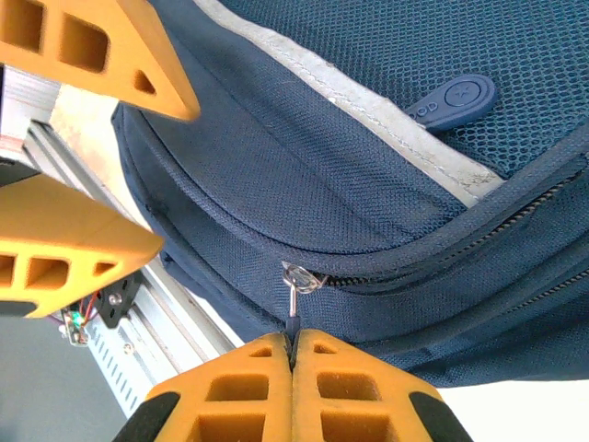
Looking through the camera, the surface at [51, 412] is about 0.435 m away.
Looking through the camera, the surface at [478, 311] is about 0.095 m away.
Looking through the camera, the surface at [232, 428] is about 0.060 m away.
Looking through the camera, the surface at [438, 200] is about 0.082 m away.
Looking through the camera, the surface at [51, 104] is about 0.588 m away.
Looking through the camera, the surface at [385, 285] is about 0.093 m away.
